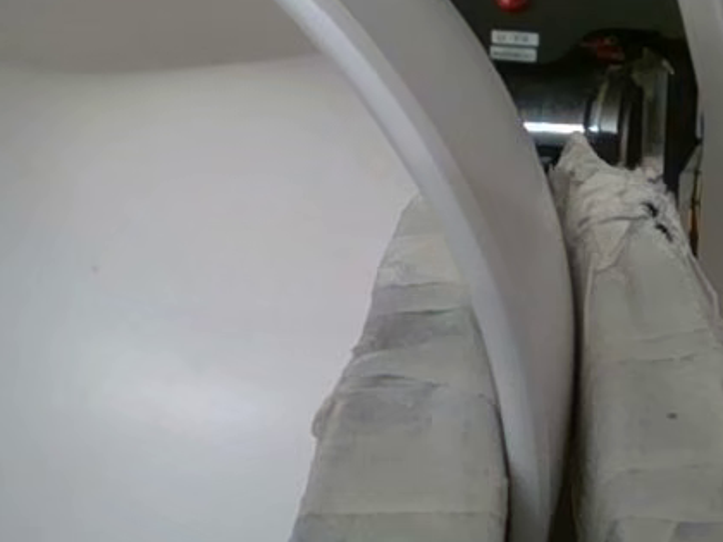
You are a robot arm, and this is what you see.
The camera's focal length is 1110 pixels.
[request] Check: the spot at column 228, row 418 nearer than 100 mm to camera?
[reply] no
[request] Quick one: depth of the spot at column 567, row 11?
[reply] 868 mm
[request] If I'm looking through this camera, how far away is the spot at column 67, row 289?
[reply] 221 mm
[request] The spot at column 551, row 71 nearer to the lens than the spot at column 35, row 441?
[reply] no
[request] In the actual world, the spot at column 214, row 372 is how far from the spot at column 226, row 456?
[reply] 17 mm
